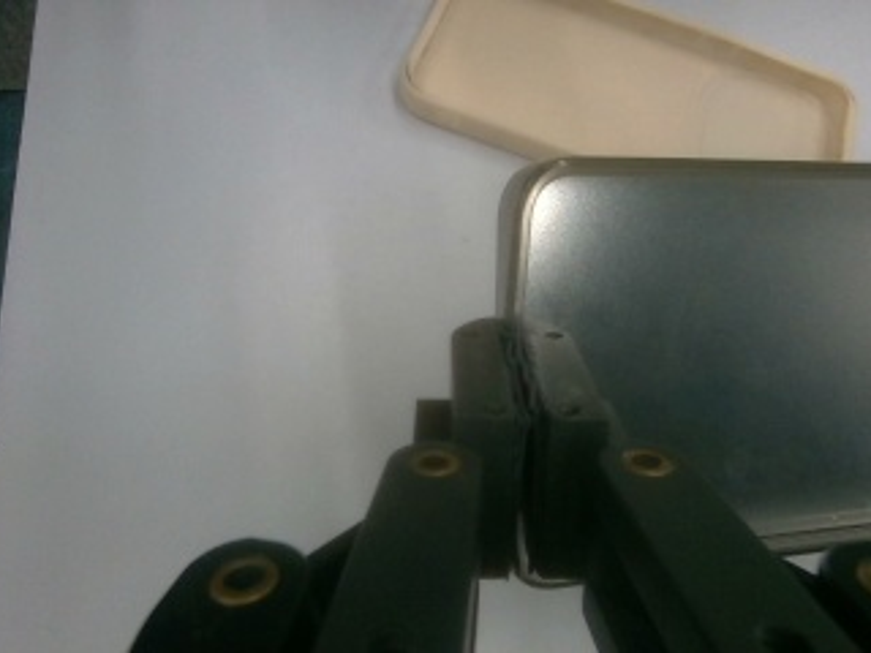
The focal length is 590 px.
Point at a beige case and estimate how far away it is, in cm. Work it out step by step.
Position in the image: (559, 77)
Opposite edges: (404, 77), (839, 81)
Apparent size = √((839 - 404)² + (81 - 77)²) = 435 px
Physical size ≈ 17.4 cm
Depth = focal length × physical size / apparent size = 590 × 17.4 / 435 = 23.6 cm
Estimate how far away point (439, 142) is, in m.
0.214
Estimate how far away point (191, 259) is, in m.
0.188
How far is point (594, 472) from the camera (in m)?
0.072
